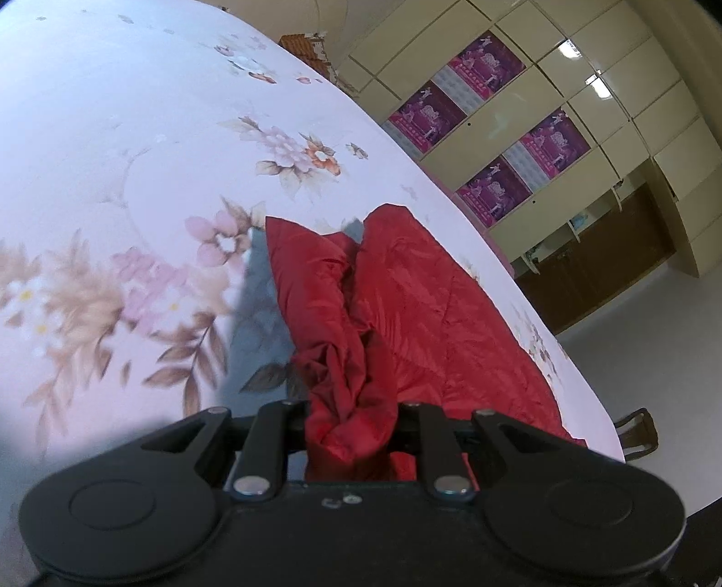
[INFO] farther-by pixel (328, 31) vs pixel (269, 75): 1.13 metres.
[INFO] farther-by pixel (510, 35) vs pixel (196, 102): 1.43 metres.
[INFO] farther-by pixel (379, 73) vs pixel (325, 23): 0.67 metres.
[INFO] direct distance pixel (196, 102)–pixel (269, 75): 0.24 metres.
